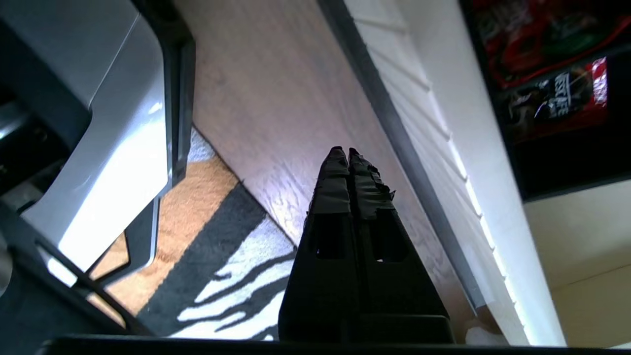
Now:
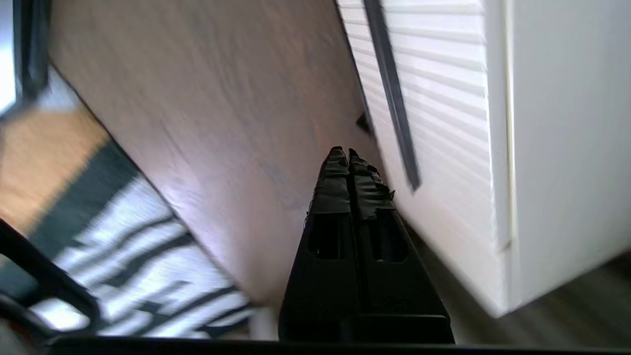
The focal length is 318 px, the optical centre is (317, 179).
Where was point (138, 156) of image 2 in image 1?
[264, 198]
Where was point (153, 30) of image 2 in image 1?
[275, 78]
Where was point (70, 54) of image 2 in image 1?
[205, 112]
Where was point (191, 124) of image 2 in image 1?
[313, 165]
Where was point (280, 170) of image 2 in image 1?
[405, 204]
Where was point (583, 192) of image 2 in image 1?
out of view
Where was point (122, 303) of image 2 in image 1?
[254, 327]
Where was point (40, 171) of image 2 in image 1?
[185, 216]
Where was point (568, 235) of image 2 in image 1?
out of view
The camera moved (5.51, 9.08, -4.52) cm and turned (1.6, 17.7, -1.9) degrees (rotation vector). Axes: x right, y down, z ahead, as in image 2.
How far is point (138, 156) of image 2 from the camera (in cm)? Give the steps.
In image 1: (264, 198)
Lens distortion: small
With the camera's turn undone = (264, 198) rotated by (-1.6, -17.7, 1.9) degrees = (153, 206)
Disparity in y = 206 - 156 = 50 px
Pixels from centre = 206 - 179 = 27 px
Depth = (focal length · move down - pixels from centre · move ahead) / disparity = (318 · 9.08 - 27 · (-4.52)) / 50 = (2887.44 - (-122.04)) / 50 = 3009.48 / 50 = 60.2 cm
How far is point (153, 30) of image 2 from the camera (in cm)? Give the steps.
In image 1: (275, 78)
Lens distortion: small
With the camera's turn undone = (275, 78) rotated by (-1.6, -17.7, 1.9) degrees = (172, 76)
Disparity in y = 76 - 30 = 46 px
Pixels from centre = 76 - 179 = -103 px
Depth = (focal length · move down - pixels from centre · move ahead) / disparity = (318 · 9.08 - (-103) · (-4.52)) / 46 = (2887.44 - 465.56) / 46 = 2421.88 / 46 = 52.6 cm
